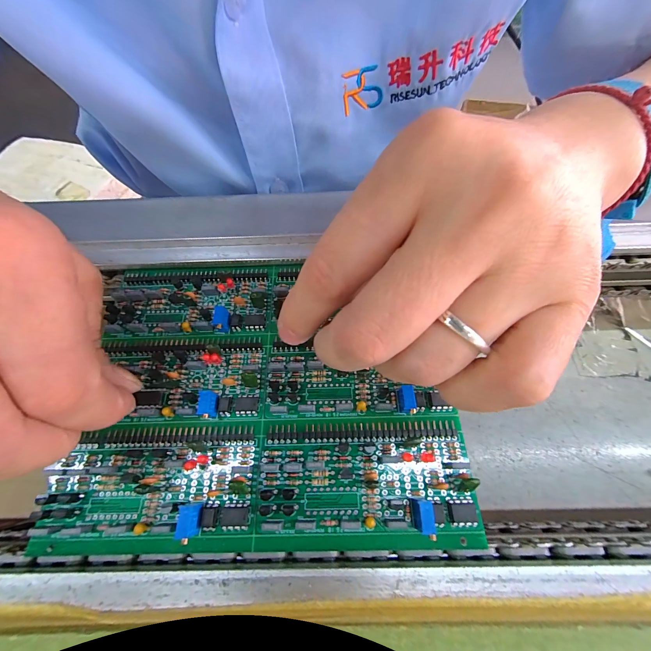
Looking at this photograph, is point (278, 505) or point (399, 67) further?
point (399, 67)

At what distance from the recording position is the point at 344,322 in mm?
73

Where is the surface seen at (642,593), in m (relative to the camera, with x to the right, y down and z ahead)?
(0.100, 0.085, 0.090)

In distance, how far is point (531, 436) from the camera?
210mm

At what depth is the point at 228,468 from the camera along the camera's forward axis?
0.11 meters

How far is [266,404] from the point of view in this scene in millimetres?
125

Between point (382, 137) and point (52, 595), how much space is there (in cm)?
24.4

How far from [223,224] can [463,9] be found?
146 millimetres

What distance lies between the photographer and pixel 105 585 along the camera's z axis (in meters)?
0.09

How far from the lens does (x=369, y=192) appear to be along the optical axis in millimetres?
73

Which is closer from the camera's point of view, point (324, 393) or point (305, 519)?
point (305, 519)

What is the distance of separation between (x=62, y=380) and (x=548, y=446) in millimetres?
279

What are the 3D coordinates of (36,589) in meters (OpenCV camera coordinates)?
(-0.096, 0.087, 0.094)

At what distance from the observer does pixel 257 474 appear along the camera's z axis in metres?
0.11

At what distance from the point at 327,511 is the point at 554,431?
7.90 inches

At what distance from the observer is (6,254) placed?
0.07 m

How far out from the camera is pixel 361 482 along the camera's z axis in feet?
0.36

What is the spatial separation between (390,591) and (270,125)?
205 millimetres

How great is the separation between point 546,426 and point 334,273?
0.23 m

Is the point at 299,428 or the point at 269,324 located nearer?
the point at 299,428

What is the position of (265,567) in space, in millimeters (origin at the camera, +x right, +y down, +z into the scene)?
(-20, 82, 96)
